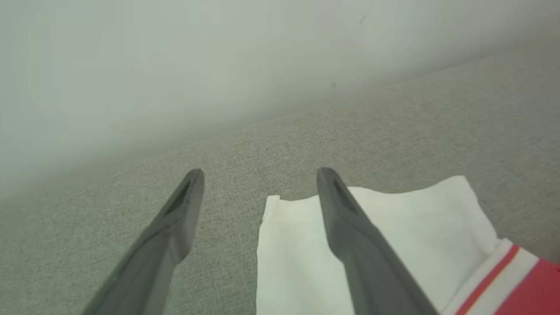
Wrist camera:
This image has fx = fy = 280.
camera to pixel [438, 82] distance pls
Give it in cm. approximately 31.6 centimetres
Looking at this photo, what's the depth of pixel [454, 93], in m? approximately 0.300 metres
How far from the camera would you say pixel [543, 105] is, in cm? approximately 28.0 centimetres
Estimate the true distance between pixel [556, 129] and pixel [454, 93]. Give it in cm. approximately 8.9 centimetres
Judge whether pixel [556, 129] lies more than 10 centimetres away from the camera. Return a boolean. true
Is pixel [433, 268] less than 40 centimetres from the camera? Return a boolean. true
